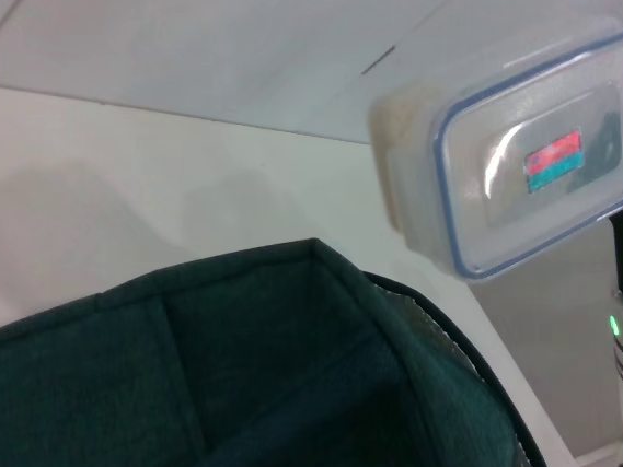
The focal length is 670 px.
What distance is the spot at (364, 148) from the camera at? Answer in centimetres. 87.9
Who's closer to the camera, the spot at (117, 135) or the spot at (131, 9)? spot at (131, 9)
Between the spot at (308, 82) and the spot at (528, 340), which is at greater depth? spot at (528, 340)
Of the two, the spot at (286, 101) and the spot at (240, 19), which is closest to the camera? spot at (240, 19)
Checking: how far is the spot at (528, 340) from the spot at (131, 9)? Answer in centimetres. 128.2
